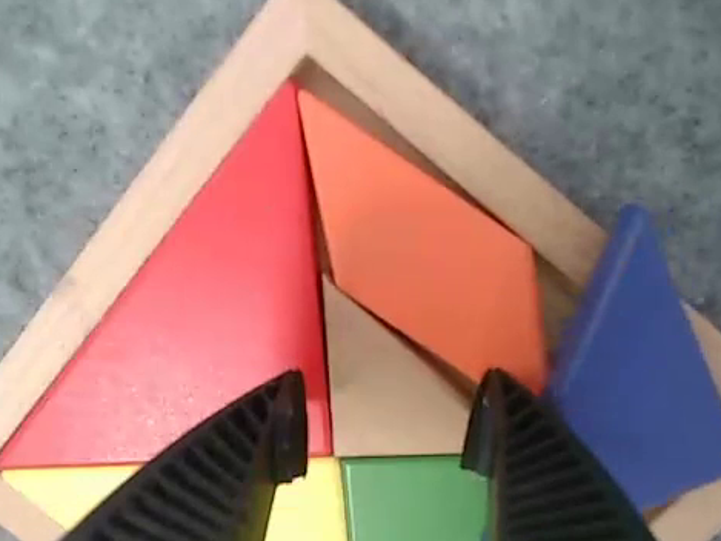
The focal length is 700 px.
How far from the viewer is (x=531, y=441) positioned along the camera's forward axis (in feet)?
0.35

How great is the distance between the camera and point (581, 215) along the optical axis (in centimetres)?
13.1

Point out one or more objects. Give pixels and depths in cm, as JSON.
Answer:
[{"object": "green square", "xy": [408, 531], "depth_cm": 14.4}, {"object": "blue triangle", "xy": [638, 377], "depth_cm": 12.5}, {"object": "square wooden tray", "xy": [148, 200], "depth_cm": 13.8}, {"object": "red triangle", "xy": [209, 303], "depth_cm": 13.9}, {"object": "orange parallelogram", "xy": [417, 255], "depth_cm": 13.2}]

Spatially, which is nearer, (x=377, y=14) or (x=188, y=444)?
(x=188, y=444)

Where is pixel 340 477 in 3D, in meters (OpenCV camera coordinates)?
(-0.004, 0.043, 0.144)

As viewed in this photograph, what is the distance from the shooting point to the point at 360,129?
0.424 ft

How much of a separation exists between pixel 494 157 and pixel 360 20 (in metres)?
0.04

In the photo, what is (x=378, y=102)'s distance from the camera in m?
0.13

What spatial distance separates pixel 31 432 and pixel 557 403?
110 millimetres

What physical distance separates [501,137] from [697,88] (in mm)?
35

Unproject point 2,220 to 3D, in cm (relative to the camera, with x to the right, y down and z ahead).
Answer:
(-7.8, -1.1, 15.1)

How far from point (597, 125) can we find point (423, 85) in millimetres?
33

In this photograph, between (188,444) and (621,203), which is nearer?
(188,444)

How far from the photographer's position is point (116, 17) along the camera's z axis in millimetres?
139

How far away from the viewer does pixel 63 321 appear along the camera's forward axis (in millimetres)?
145

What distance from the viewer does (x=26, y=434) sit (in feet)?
0.49

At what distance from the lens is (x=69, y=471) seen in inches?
5.95
